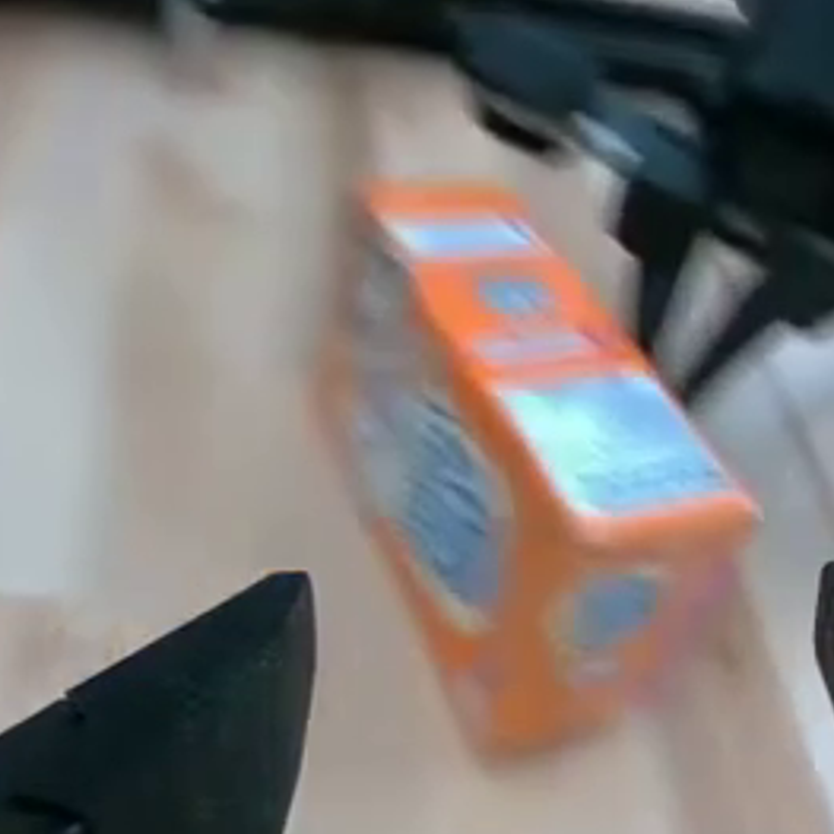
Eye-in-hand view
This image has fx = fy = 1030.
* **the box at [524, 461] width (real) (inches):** 4.7
